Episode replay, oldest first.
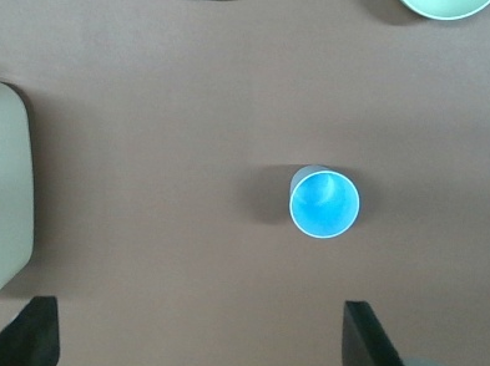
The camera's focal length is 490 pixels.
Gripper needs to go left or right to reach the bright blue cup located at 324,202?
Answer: right
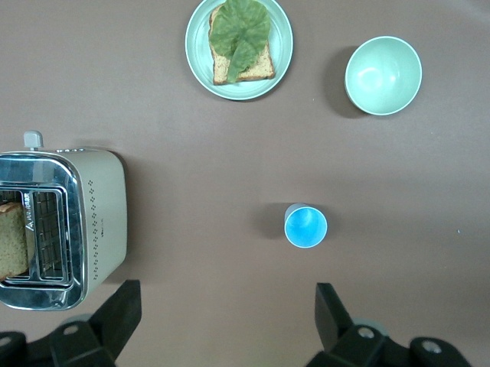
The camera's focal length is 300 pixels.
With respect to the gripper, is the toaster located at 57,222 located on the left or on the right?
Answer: left
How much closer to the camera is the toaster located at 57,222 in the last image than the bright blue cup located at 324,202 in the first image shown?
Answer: 132 millimetres
